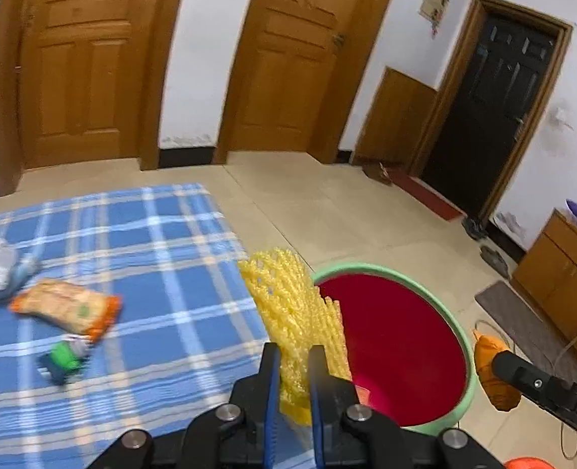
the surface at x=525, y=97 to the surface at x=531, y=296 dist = 163.9 cm.
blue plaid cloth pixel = x=141, y=394
